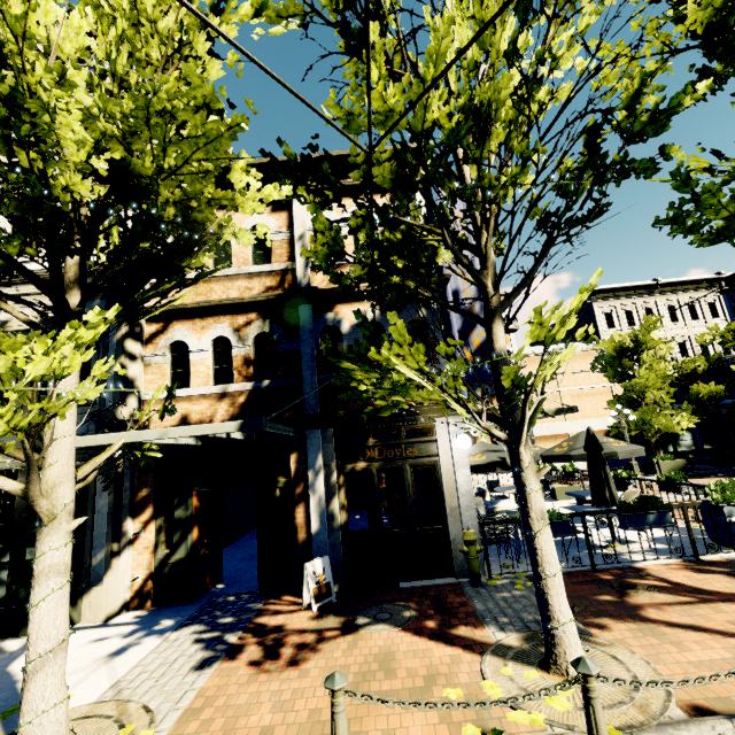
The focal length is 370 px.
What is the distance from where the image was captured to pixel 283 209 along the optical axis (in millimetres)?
9125

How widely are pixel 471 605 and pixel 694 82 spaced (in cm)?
984

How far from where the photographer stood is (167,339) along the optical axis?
8445 millimetres

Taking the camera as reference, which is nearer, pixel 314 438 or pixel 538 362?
pixel 314 438

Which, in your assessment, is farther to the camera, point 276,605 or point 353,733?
point 276,605

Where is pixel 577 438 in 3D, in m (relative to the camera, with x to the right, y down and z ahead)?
(6.17, 2.08, 10.81)

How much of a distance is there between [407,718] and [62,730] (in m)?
3.34

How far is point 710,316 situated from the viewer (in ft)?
95.1

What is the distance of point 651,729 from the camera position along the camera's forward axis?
323 centimetres

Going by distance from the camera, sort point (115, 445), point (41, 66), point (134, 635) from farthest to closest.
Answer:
1. point (134, 635)
2. point (115, 445)
3. point (41, 66)

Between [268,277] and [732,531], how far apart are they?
36.6ft

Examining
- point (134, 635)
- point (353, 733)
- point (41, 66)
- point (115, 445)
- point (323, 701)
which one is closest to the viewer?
point (41, 66)

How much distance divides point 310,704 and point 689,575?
6689mm

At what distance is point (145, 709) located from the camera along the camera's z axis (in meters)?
4.16

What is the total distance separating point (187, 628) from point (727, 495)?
33.3 feet

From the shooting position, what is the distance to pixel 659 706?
347 cm

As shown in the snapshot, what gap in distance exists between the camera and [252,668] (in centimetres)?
484

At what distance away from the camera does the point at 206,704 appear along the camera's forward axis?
13.9 ft

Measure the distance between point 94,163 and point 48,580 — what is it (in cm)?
413

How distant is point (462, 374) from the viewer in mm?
4039

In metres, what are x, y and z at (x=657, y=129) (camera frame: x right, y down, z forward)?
(3.45, -2.83, 4.37)

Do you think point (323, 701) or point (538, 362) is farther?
point (538, 362)

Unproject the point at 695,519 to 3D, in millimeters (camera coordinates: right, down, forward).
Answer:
(8343, 3872, 9352)
